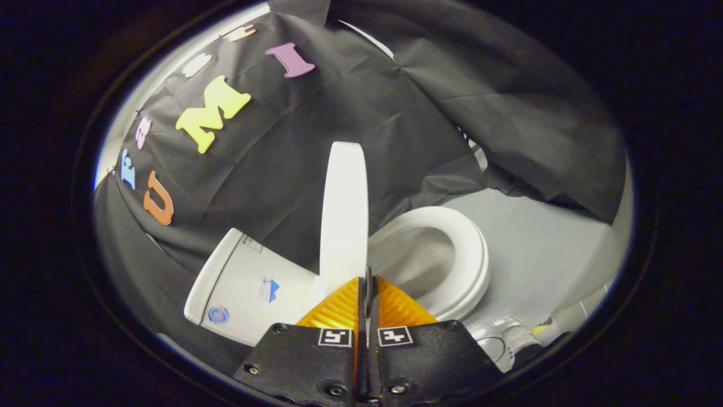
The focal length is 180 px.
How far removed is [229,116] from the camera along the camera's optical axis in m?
0.566

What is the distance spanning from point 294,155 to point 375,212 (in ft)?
1.935

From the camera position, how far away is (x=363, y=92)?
73.6cm

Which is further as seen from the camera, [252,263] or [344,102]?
[344,102]

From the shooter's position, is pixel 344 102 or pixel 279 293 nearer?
pixel 279 293

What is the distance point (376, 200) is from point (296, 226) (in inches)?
19.30

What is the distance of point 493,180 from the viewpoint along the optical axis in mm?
891

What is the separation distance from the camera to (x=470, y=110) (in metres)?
0.524

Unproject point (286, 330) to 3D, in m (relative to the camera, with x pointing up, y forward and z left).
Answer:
(-0.069, 0.060, 0.039)

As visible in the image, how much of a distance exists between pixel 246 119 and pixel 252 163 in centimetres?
25.8

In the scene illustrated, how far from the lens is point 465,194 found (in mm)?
1044

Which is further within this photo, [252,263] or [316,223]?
[316,223]

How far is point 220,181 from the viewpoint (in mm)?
696

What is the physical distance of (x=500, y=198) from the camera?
802 mm

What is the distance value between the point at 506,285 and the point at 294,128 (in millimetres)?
1173

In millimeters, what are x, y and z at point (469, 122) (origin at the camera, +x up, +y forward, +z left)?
(399, 594, -432)

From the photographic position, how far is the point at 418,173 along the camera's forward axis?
3.318ft
